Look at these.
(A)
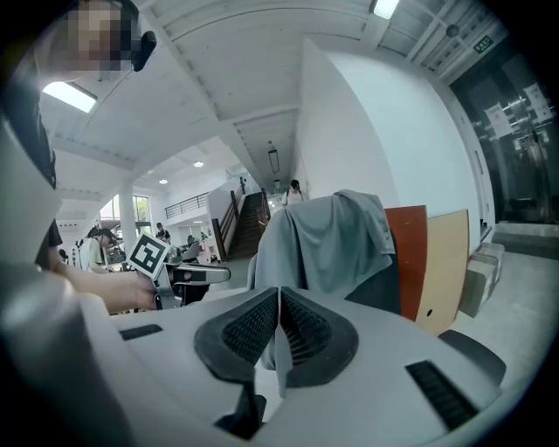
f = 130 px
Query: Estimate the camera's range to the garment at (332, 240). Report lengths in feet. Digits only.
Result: 1.2
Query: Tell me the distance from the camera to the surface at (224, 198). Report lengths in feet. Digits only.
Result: 16.6
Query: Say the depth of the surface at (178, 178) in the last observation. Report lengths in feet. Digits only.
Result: 22.6
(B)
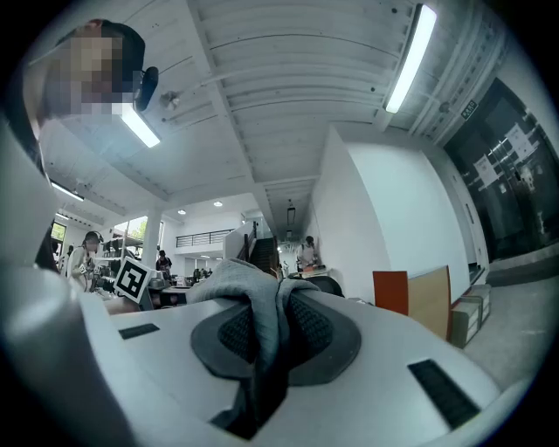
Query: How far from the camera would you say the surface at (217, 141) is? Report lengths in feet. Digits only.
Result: 5.3
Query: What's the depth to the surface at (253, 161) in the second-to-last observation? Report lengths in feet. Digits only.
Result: 11.4
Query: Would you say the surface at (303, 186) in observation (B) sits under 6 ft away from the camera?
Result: No
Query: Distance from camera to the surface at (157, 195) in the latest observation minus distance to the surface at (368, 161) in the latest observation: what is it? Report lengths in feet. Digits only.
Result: 3.3
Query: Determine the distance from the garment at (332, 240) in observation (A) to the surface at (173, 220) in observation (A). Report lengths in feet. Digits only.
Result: 31.8
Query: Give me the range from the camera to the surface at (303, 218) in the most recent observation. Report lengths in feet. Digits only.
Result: 16.5
